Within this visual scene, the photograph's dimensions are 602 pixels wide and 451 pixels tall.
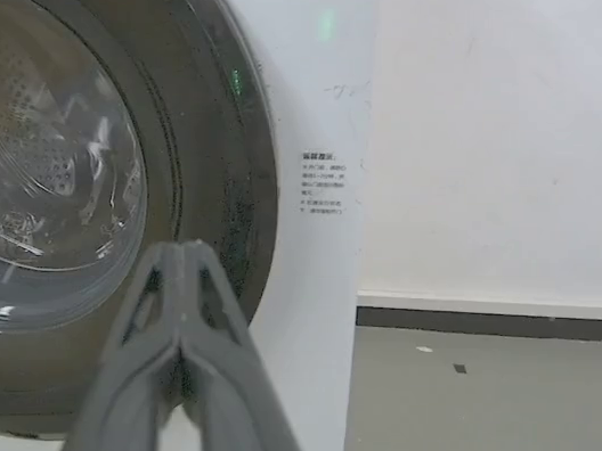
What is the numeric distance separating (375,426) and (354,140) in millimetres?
576

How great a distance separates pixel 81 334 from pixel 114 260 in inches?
2.75

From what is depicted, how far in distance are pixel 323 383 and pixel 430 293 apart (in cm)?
57.2

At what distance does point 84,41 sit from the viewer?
35.1 centimetres

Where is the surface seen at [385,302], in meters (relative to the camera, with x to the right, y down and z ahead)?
(0.141, 0.134, 1.026)

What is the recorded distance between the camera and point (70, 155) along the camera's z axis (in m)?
0.449

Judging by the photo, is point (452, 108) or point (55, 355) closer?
point (55, 355)

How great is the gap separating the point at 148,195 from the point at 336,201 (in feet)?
0.441

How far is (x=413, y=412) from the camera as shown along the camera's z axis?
87.4 cm

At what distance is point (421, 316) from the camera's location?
1.036 meters

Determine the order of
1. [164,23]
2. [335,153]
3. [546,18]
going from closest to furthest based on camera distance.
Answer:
[164,23] < [335,153] < [546,18]

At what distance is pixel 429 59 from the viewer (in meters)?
0.863

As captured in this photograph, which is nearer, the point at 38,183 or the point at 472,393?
the point at 38,183

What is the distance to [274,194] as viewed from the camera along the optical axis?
36.3 cm

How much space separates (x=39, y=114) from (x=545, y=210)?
0.780 m

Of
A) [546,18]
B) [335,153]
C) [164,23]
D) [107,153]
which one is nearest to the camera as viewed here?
[164,23]

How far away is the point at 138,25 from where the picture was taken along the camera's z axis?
0.338 meters

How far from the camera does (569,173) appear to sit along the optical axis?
927 millimetres

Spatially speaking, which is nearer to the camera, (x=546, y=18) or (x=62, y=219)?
(x=62, y=219)

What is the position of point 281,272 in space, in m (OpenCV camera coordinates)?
(-0.016, 0.036, 0.435)

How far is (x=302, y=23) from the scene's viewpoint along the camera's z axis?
36.2 centimetres

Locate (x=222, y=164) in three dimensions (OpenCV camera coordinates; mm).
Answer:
(-51, -40, 365)

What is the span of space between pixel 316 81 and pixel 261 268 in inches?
5.03
